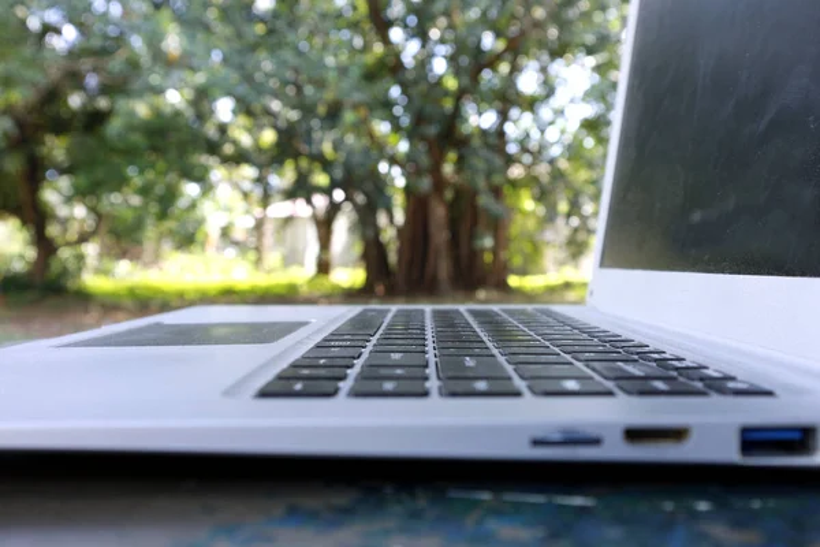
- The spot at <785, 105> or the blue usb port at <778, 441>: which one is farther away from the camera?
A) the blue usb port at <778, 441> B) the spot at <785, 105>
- B
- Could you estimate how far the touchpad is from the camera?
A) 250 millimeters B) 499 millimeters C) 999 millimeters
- A
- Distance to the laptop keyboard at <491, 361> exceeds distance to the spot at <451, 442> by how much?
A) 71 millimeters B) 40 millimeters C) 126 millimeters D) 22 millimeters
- B
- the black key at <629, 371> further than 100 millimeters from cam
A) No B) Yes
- B
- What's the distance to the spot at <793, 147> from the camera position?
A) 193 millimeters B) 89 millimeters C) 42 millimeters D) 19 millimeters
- A
